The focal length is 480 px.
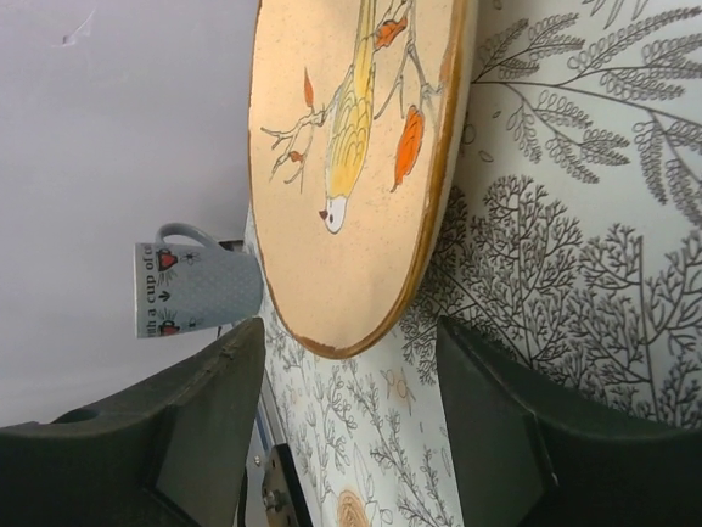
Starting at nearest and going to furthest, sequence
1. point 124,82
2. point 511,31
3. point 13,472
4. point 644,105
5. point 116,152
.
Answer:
point 13,472 < point 644,105 < point 511,31 < point 124,82 < point 116,152

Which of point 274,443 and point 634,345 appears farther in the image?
point 274,443

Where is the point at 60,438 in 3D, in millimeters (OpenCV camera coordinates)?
(-29, 17, 47)

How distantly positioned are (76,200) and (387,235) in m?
0.327

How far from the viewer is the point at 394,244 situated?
0.163 metres

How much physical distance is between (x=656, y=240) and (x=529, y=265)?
0.034m

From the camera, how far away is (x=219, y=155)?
1.323 feet

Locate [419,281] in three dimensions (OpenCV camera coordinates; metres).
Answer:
(0.018, 0.005, 0.127)

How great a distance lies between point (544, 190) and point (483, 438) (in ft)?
0.207

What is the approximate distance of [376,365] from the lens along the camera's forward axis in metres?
0.203

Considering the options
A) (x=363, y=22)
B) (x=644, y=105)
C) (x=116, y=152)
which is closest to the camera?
(x=644, y=105)

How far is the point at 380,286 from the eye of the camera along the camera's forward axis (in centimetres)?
16.5

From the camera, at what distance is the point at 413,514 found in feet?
0.588

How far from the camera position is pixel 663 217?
93mm

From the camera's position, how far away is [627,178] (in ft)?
0.326

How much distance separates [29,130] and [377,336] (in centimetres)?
33.3

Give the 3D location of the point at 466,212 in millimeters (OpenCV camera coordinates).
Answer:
(36, -16, 147)

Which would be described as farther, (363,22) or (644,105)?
(363,22)

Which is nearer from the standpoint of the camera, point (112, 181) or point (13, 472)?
point (13, 472)

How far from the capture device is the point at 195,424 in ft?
0.278

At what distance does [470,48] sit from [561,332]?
0.071 metres

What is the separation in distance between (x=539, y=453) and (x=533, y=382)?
29mm

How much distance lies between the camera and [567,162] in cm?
11.3
